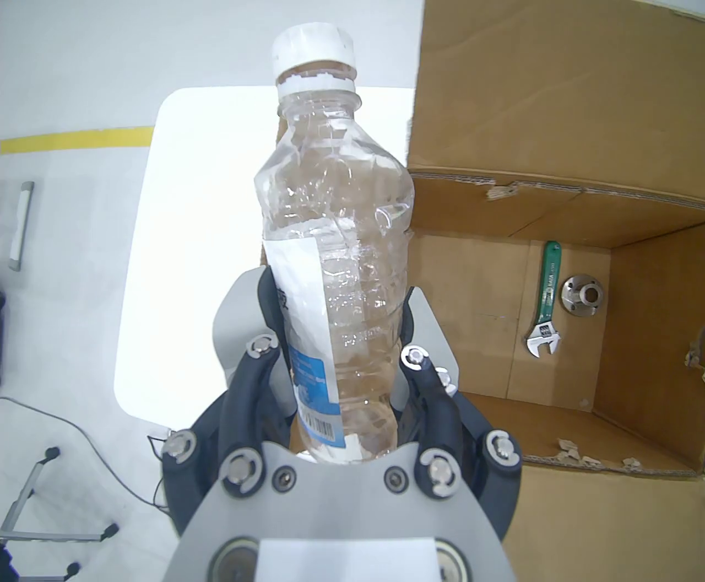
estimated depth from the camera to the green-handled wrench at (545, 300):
13.6 inches.
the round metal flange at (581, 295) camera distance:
13.1 inches.
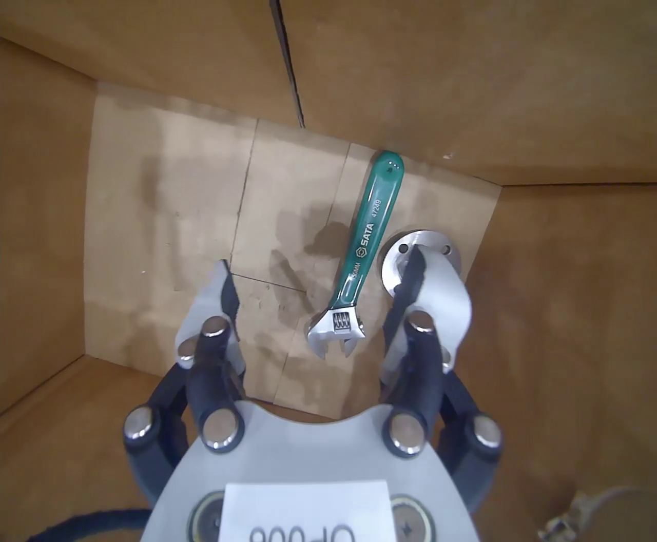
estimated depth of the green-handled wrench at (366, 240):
6.5 inches.
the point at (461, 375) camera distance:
6.3 inches.
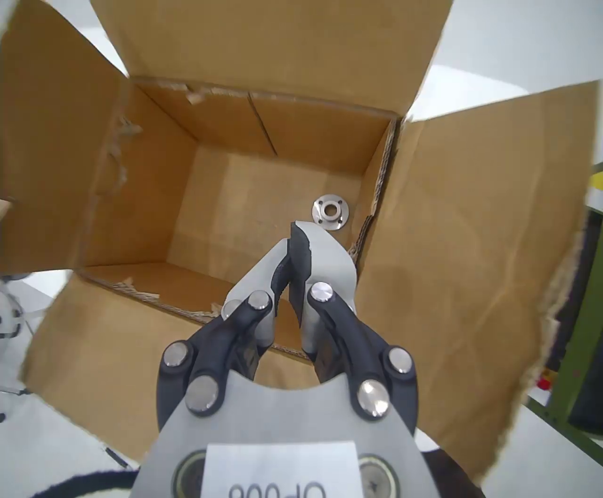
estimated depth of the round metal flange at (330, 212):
13.9 inches.
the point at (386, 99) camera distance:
7.2 inches.
